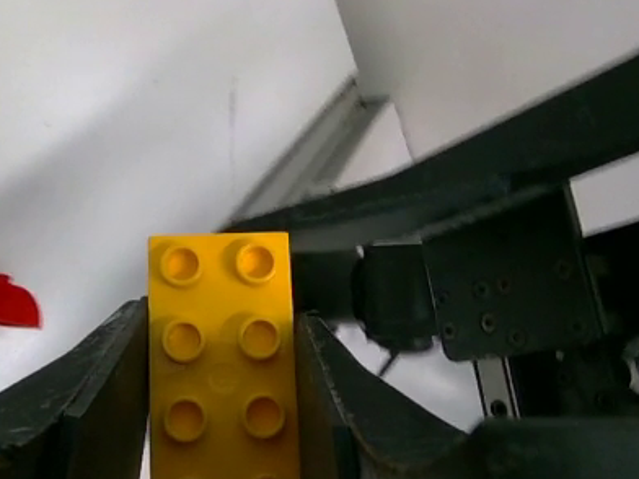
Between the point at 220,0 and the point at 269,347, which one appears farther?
the point at 220,0

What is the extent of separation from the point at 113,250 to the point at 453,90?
0.47 m

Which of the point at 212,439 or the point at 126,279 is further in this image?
the point at 126,279

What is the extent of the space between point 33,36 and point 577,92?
0.32m

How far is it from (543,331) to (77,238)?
29.0 cm

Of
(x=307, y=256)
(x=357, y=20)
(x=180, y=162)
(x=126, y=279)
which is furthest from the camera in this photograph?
(x=357, y=20)

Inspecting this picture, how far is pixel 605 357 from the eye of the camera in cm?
17.8

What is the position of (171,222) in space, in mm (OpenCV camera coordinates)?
(-106, -12, 452)

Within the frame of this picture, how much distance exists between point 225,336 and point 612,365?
0.348 ft

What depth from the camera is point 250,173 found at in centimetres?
53.7

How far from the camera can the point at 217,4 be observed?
20.08 inches

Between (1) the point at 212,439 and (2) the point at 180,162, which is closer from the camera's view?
(1) the point at 212,439

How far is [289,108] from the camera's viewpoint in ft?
1.95

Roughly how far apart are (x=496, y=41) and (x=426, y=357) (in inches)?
15.40

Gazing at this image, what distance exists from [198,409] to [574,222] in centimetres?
10.9

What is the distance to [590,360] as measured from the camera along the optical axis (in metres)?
0.18

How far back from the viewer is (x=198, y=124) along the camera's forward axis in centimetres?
48.1

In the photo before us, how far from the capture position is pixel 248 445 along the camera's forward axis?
12.9 cm

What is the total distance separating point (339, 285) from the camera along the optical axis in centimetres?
54.0

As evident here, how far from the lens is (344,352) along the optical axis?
113 millimetres

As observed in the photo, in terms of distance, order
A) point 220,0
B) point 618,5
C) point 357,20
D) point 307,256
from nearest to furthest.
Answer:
point 220,0
point 307,256
point 618,5
point 357,20

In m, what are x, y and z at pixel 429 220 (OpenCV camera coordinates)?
(0.029, -0.005, 0.177)

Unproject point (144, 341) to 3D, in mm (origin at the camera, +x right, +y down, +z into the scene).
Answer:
(-36, 21, 128)
